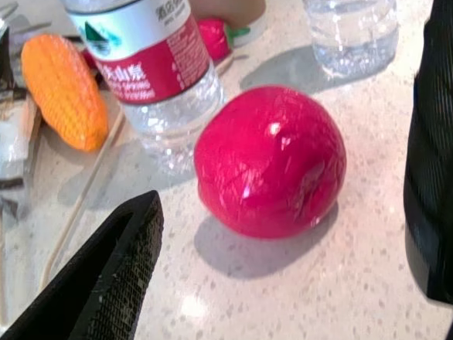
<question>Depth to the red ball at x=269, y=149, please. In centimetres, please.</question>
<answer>about 23.8 cm</answer>
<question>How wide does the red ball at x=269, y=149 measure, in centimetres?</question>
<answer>about 7.4 cm</answer>
